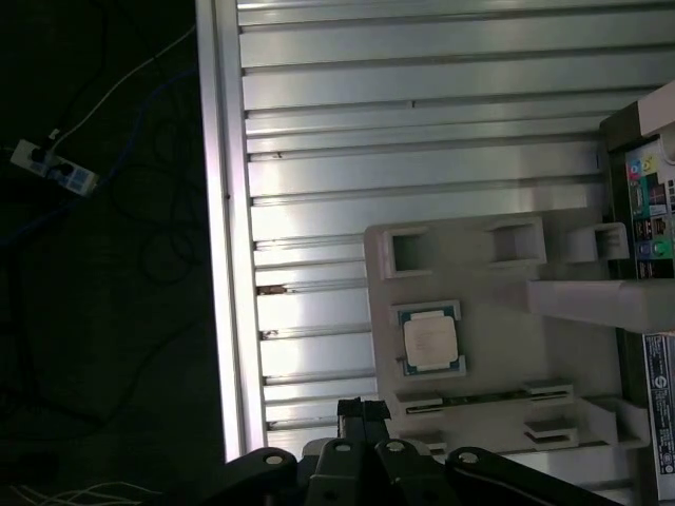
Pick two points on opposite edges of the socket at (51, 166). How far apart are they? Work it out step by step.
True span ≈ 24.7 cm
Edges: (14, 149), (94, 187)
Span in pixels = √((94 - 14)² + (187 - 149)²) = 89 px
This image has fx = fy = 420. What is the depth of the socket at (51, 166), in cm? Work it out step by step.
Distance = focal length · true span / span in pixels = 420 · 24.7 / 89 = 116.6 cm
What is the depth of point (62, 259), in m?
1.158
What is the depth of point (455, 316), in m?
0.354
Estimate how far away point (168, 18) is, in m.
1.198
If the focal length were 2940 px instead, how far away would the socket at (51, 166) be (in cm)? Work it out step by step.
Distance = focal length · true span / span in pixels = 2940 · 24.7 / 89 = 815.9 cm
